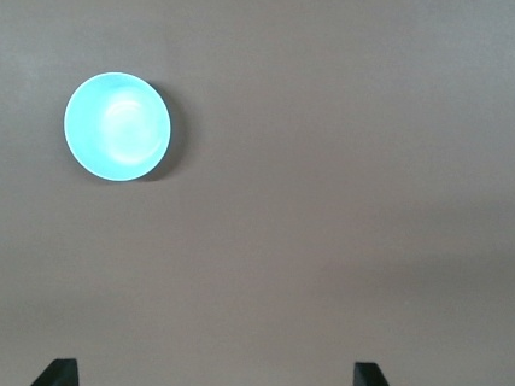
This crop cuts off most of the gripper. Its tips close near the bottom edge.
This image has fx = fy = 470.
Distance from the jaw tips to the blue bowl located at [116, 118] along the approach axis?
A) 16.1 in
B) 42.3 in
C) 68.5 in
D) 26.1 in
A
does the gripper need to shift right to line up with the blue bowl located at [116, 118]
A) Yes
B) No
B
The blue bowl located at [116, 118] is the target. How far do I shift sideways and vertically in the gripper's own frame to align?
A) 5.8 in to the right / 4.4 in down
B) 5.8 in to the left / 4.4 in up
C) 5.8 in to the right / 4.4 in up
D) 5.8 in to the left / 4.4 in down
B
